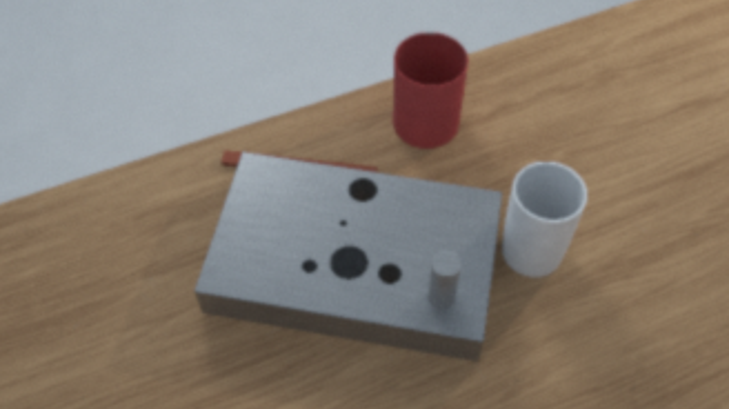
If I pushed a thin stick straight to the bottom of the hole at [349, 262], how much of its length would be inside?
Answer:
roughly 34 millimeters
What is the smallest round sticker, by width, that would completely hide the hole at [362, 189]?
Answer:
roughly 24 millimeters
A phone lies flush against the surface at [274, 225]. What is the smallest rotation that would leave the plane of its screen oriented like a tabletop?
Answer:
roughly 0°
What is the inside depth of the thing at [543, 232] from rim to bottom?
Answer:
roughly 81 millimeters
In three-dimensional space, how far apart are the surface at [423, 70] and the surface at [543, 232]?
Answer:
roughly 207 millimeters
